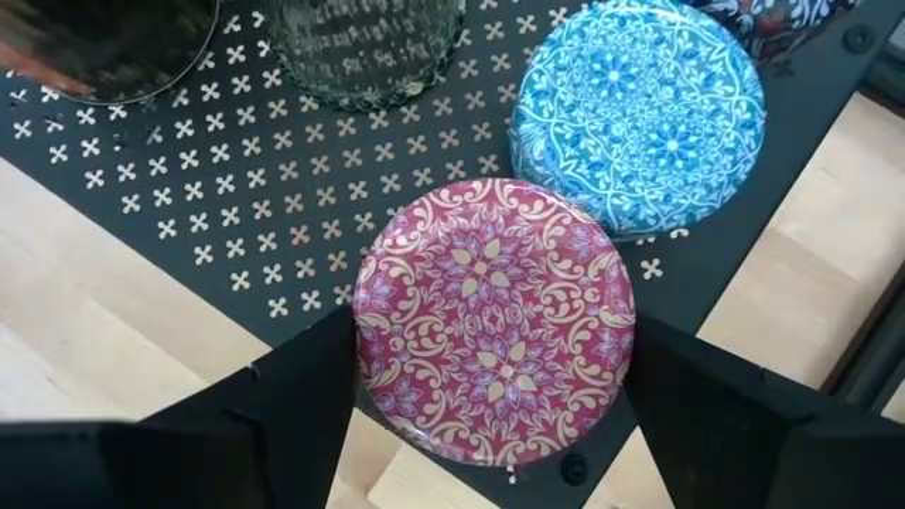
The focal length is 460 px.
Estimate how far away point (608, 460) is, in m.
0.15
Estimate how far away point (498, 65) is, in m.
0.16
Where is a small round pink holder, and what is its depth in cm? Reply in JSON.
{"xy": [495, 303], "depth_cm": 9.8}
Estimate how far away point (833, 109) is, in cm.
15.0
